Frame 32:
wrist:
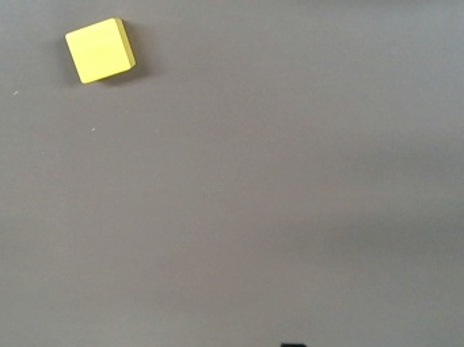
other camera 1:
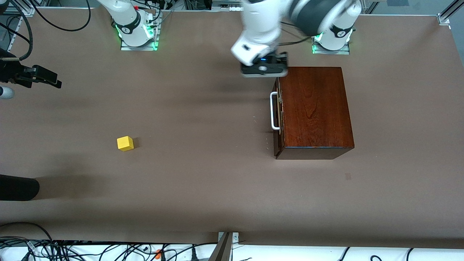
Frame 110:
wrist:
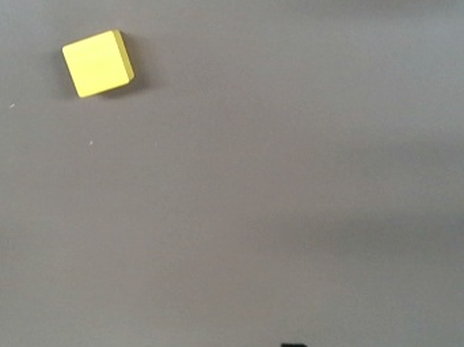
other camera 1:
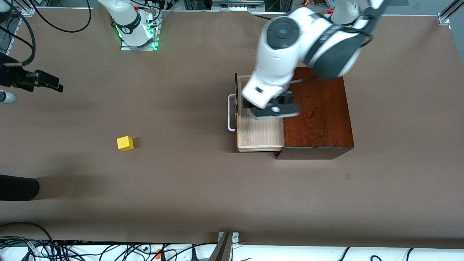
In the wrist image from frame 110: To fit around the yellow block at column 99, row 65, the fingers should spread six centimetres.
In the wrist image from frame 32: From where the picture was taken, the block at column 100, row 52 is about forty-nine centimetres away.
